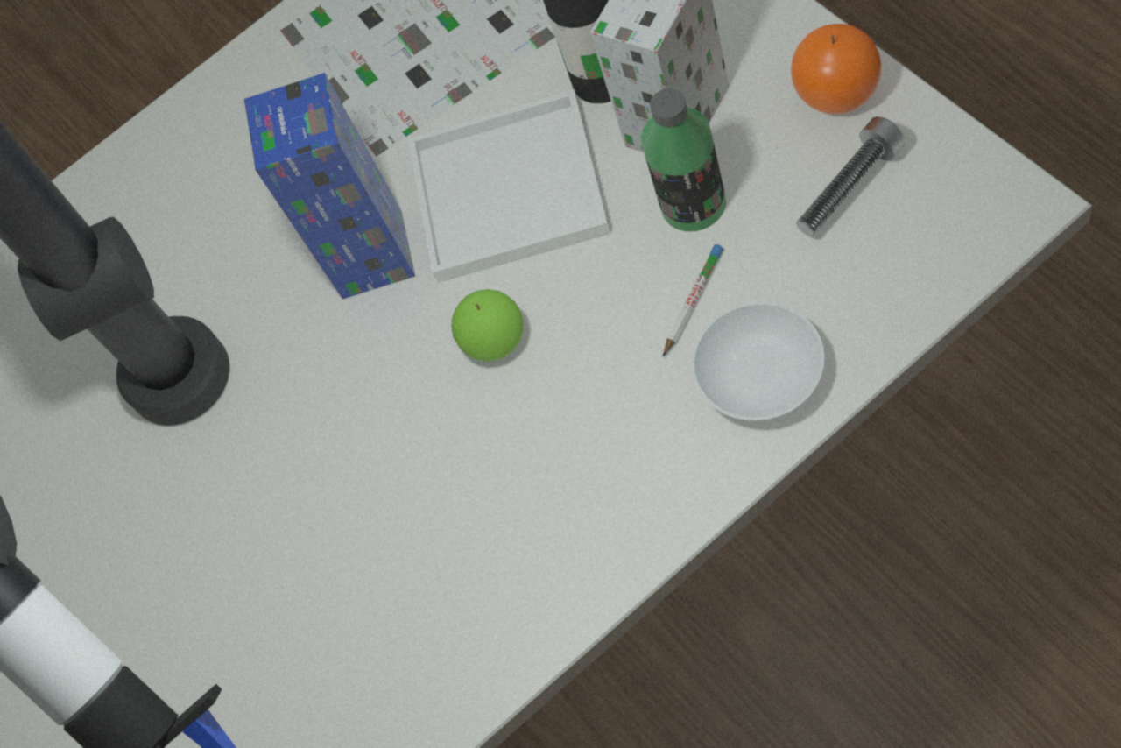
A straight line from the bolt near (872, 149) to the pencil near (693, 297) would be 0.21 m long.
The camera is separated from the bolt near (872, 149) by 1.42 m.
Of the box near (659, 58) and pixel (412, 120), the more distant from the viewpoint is pixel (412, 120).
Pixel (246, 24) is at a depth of 2.67 m.
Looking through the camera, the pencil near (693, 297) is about 1.41 m away.
